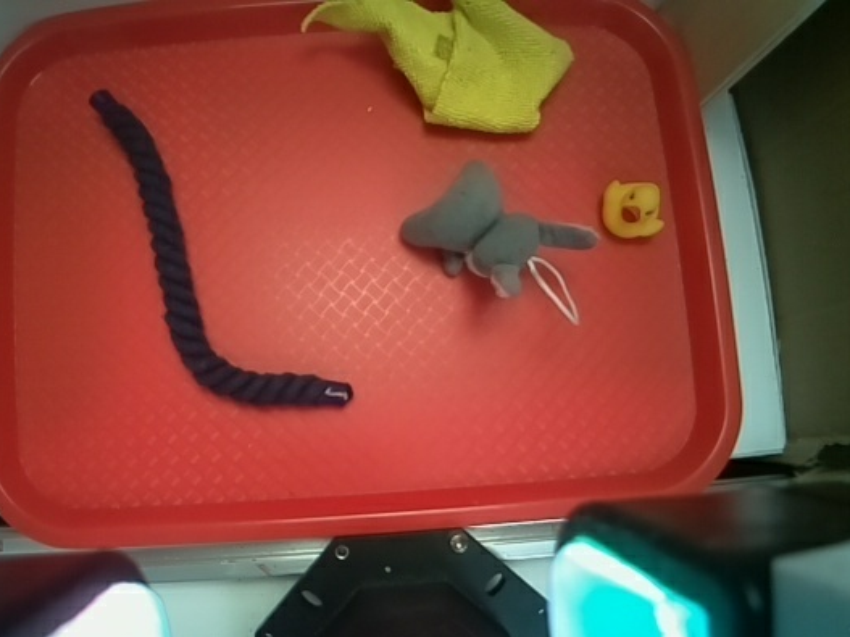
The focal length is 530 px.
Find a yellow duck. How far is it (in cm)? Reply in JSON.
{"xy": [633, 210], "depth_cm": 27.9}
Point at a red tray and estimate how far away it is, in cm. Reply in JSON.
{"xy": [360, 482], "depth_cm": 28.6}
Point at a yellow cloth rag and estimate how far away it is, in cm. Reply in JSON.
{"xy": [486, 74], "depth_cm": 28.3}
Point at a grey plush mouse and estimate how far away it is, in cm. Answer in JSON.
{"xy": [495, 234], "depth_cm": 25.8}
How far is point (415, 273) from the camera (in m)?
0.29
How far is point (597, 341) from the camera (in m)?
0.29
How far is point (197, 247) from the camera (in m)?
0.29
